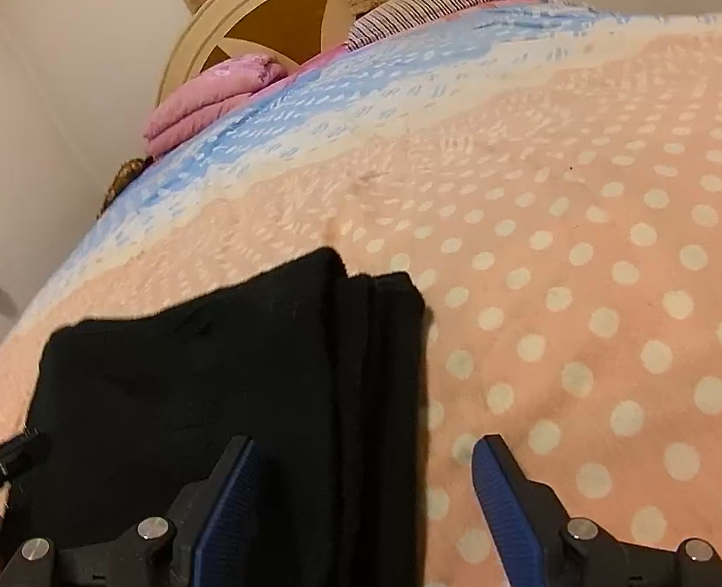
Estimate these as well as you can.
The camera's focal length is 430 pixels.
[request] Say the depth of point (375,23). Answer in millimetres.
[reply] 1306 mm.
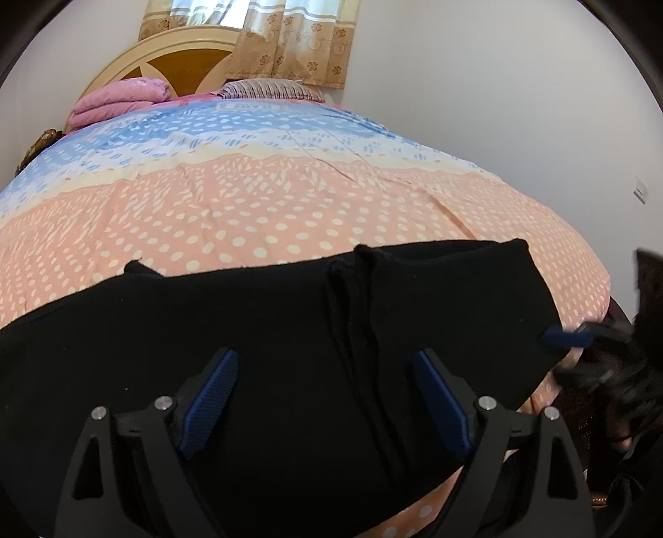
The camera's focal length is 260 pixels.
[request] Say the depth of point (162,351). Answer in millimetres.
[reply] 95 mm.
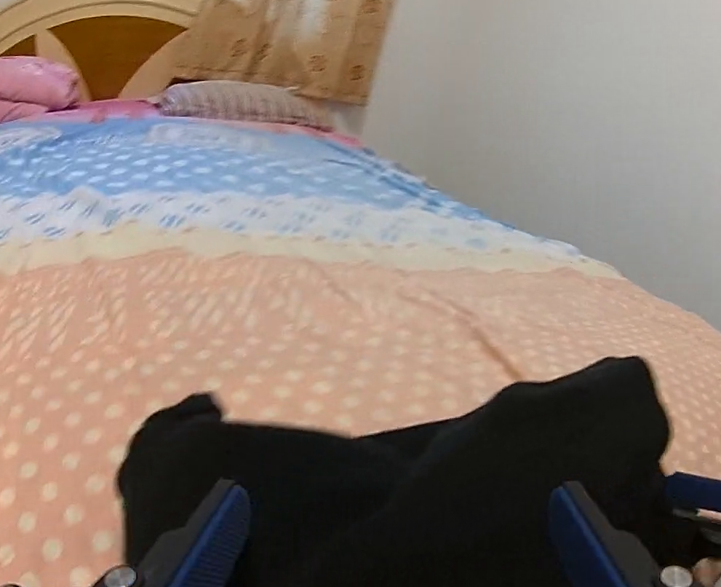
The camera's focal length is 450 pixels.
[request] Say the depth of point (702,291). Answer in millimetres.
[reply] 917 mm.
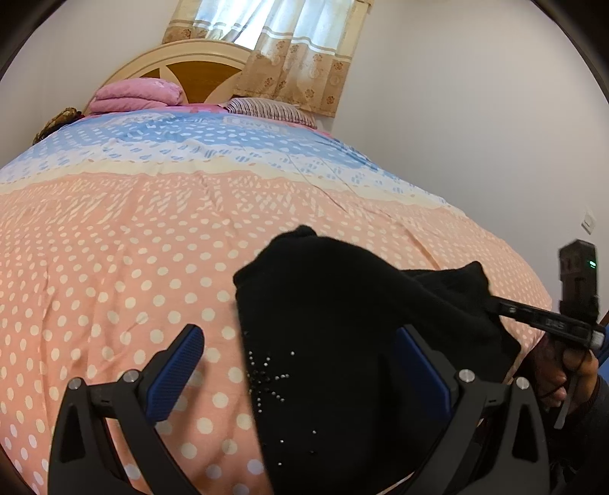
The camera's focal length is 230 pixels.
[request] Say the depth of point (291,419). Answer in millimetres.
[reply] 95 mm.
